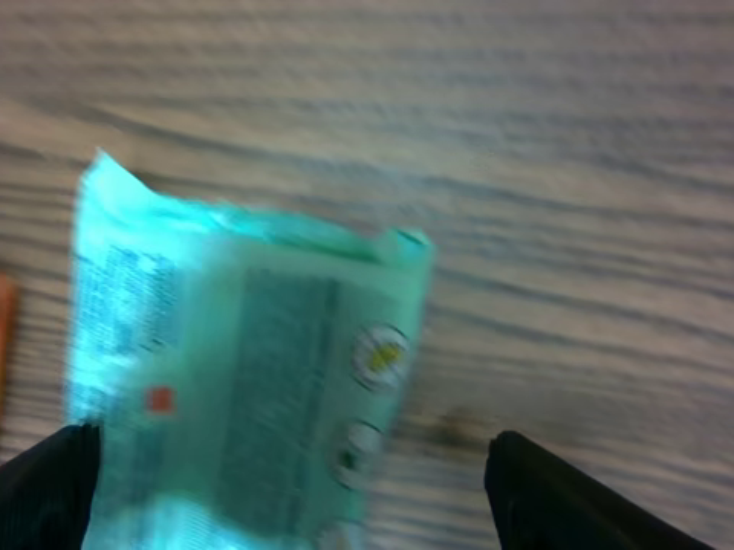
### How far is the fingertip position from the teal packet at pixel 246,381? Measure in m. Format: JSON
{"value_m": 0.017}

